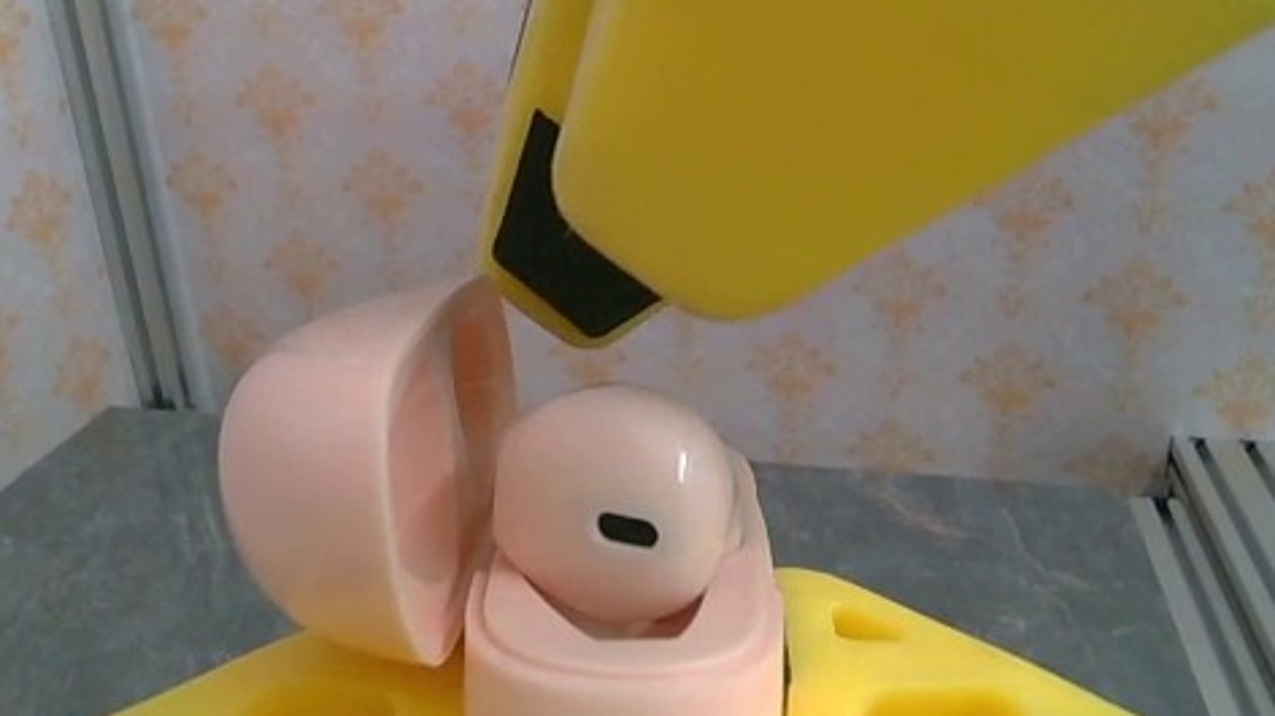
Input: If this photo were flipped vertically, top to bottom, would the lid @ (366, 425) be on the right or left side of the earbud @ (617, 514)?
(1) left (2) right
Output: (1)
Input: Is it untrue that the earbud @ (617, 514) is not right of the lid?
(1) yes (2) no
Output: (1)
